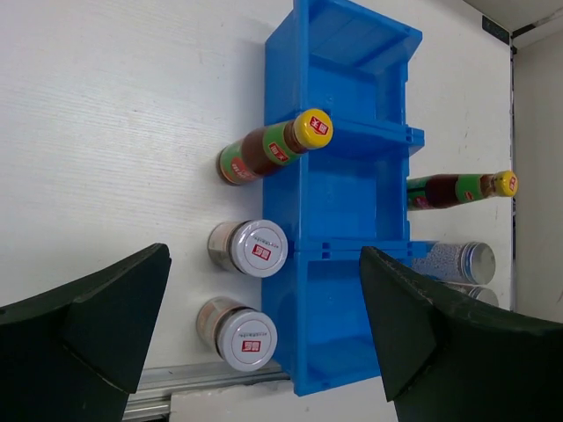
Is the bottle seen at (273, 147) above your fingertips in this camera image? Yes.
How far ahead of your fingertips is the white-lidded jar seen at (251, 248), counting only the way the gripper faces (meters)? 0.117 meters.
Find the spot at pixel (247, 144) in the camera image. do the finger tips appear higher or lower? The finger tips are lower in the camera image.
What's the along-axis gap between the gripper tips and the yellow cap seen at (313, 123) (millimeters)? 158 millimeters in the pointing direction.
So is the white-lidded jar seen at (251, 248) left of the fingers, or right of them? From what I can see, left.
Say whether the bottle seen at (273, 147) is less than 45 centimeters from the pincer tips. yes
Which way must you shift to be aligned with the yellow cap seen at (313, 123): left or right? Right, no doubt.
